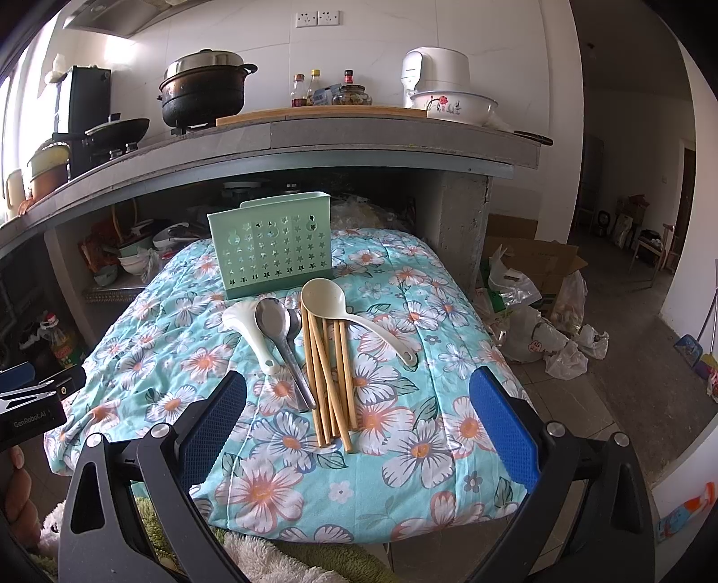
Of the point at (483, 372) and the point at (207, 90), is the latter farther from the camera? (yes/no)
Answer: yes
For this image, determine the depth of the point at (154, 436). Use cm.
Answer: Roughly 5.9 cm from the viewpoint.
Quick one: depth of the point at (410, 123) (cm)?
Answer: About 47.6 cm from the camera.
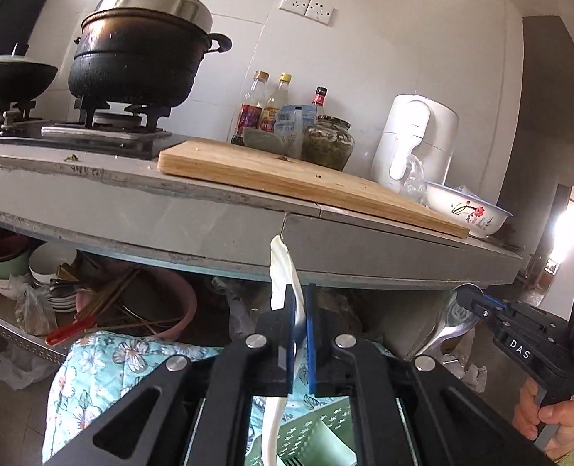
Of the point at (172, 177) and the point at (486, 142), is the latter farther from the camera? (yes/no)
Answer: yes
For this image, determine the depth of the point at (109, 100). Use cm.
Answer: Roughly 30.4 cm from the viewpoint.
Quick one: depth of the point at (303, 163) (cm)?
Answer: About 49.2 cm from the camera.
